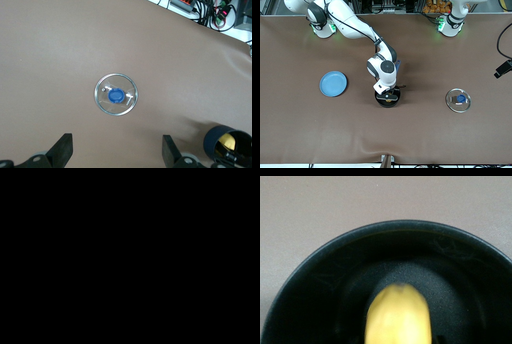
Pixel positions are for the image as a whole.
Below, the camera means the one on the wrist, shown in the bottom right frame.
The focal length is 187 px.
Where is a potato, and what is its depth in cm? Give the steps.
Position in the image: (396, 327)
Endpoints: (364, 337), (431, 337)
Apparent size = 431 − 364 = 67 px
Real size ≈ 4.8 cm
Distance = focal length × real size / apparent size = 187 × 4.8 / 67 = 13.4 cm
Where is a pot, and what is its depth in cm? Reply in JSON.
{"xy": [476, 280], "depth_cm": 16.7}
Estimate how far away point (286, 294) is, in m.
0.104
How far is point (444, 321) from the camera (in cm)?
18.0
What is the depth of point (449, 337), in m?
0.180
